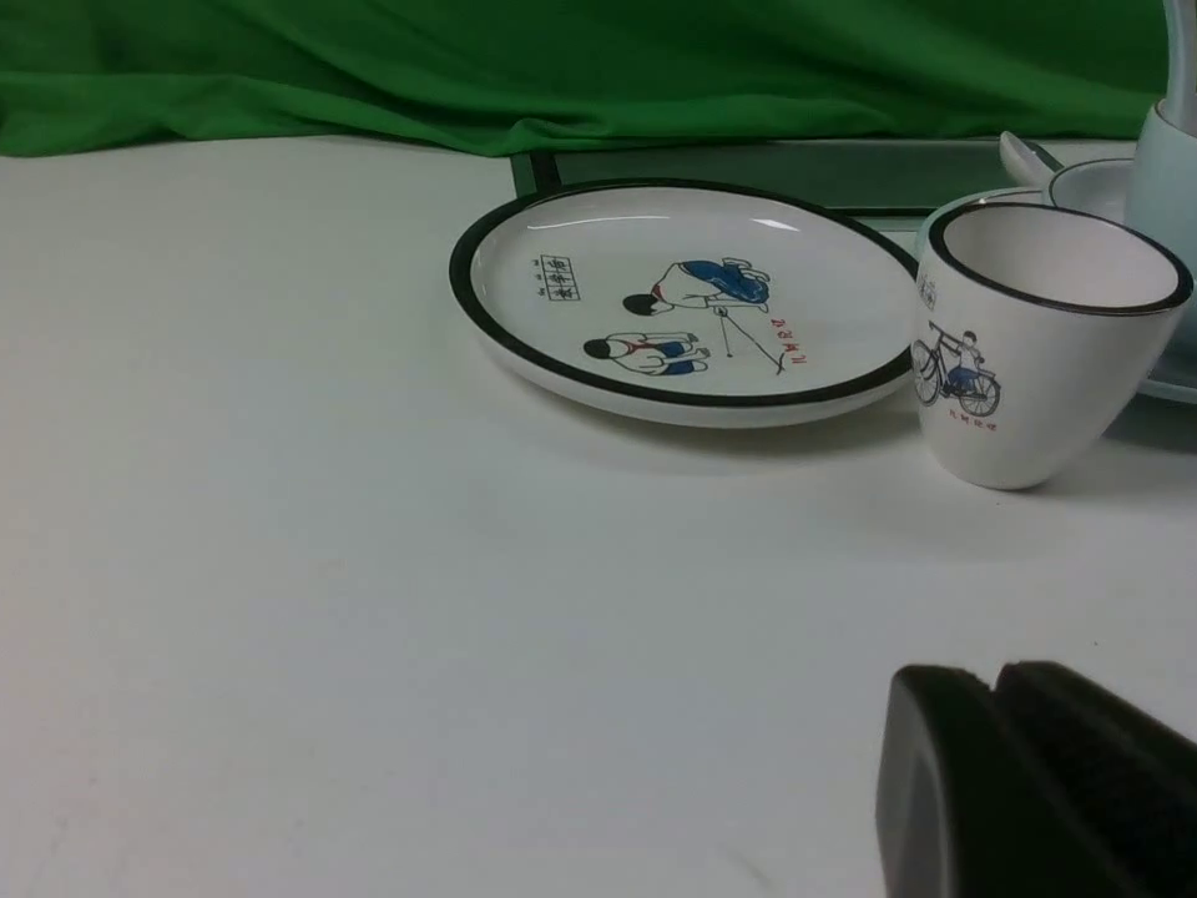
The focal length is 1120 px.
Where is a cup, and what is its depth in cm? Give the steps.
Location: (1010, 391)
Opposite edges: (992, 487), (1075, 211)
Size in the image = √((1075 − 992)² + (487 − 211)²) = 288 px
Actual size ≈ 9.4 cm
Depth = focal length × actual size / size in the image = 1120 × 9.4 / 288 = 36.6 cm
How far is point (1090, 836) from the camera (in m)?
0.088
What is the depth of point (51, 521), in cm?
33.3
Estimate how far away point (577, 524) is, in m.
0.345
